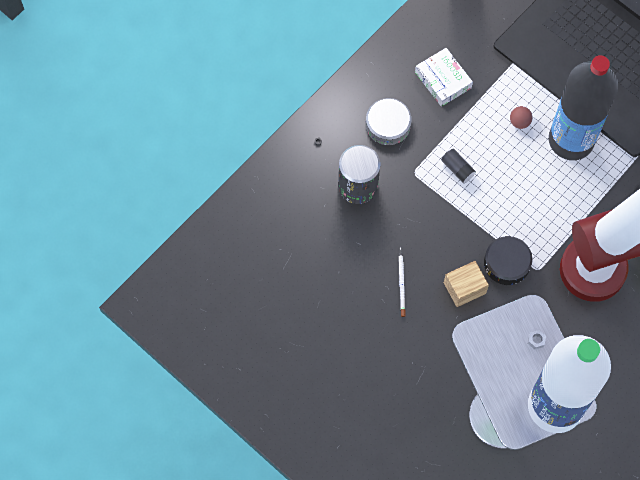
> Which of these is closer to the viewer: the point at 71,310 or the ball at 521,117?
ball at 521,117
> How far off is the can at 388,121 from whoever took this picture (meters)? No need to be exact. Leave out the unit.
2.9
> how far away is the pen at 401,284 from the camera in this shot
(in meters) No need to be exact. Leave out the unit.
2.8
